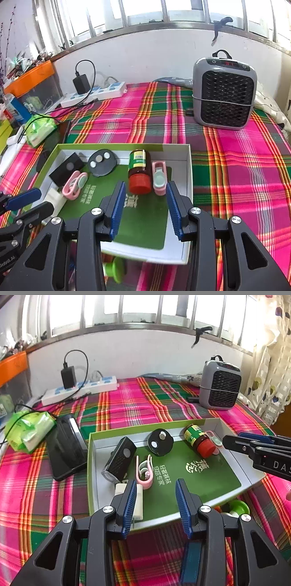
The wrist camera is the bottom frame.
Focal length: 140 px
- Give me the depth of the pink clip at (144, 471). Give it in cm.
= 18
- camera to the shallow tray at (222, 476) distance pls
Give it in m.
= 0.18
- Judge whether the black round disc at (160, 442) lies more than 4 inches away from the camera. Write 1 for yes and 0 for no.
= 1
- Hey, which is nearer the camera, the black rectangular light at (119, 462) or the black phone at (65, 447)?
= black rectangular light
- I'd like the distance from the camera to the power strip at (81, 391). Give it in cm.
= 36
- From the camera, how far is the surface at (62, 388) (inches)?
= 15
